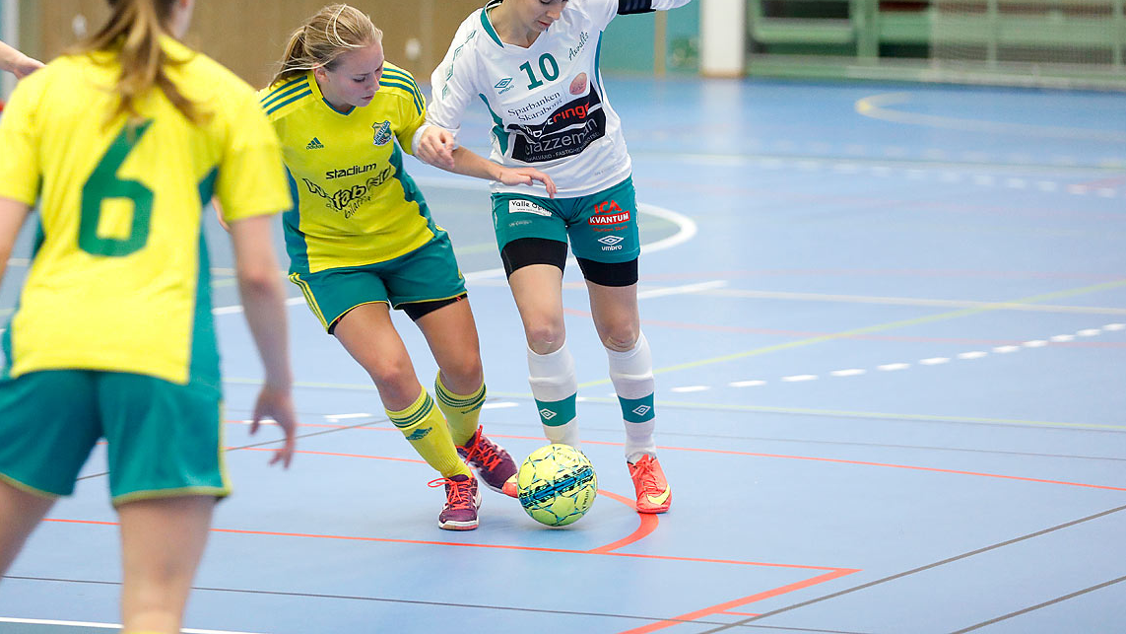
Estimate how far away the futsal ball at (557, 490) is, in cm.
1000.9
